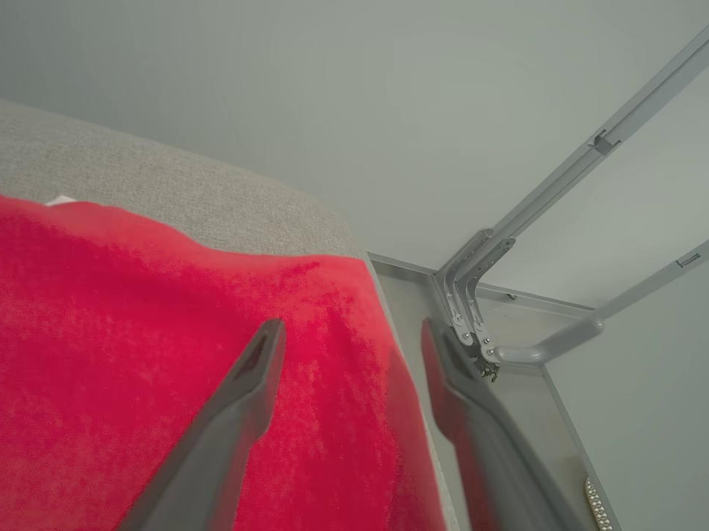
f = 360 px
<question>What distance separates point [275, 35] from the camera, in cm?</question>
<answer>48.2 cm.</answer>
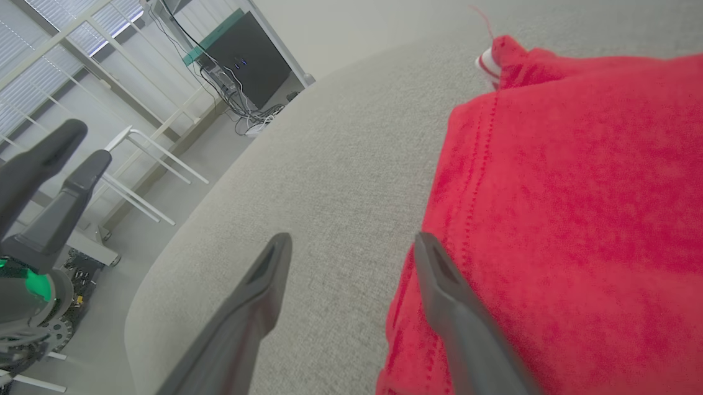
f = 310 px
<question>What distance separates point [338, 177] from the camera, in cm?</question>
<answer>25.2 cm.</answer>
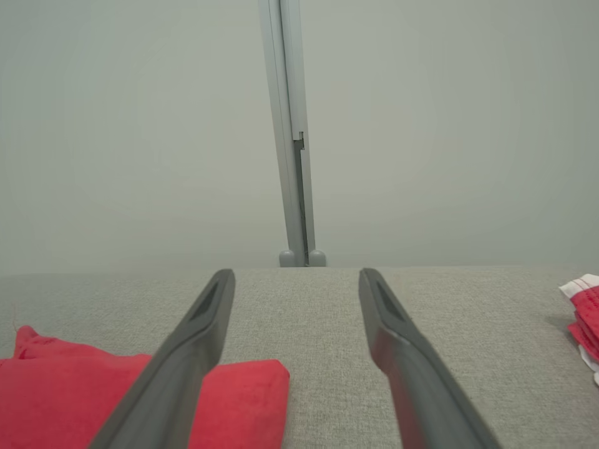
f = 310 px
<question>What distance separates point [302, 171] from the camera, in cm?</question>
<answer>66.0 cm.</answer>
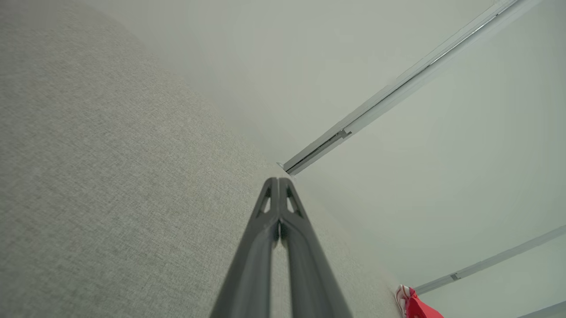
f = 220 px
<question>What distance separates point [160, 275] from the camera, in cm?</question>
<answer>15.0 cm.</answer>
